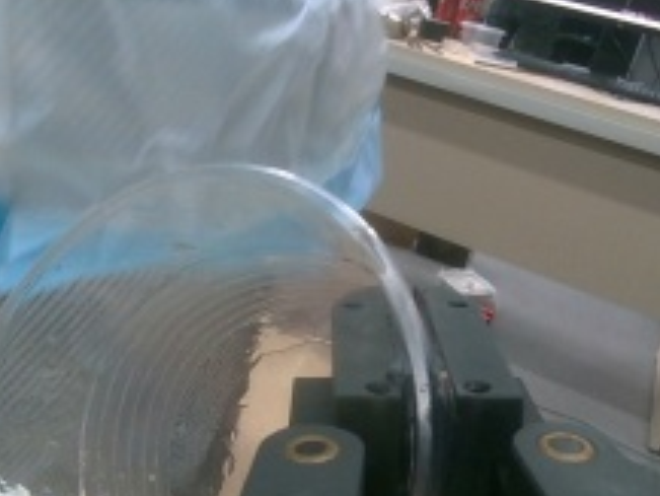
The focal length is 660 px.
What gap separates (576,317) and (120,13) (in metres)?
2.177

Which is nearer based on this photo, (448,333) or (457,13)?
(448,333)

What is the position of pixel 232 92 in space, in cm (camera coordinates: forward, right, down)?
(17.8, -2.6, -4.1)

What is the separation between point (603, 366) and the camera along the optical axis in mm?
1897

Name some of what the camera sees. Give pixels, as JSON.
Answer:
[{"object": "clear plastic dish", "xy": [180, 387]}]

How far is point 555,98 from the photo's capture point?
142.0 cm

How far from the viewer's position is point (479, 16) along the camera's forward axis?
5.955 feet

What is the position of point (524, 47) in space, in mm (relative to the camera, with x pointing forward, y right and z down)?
(1872, 542, -555)

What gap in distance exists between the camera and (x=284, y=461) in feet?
0.222

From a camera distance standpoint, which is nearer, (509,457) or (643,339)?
(509,457)

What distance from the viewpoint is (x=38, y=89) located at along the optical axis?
15.8cm

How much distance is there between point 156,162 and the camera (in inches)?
7.07

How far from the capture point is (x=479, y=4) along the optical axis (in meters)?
1.810

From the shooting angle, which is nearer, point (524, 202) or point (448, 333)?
point (448, 333)

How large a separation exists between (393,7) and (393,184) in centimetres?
46.9

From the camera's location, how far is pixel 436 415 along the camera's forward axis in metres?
0.080

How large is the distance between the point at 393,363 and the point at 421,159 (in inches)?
61.74
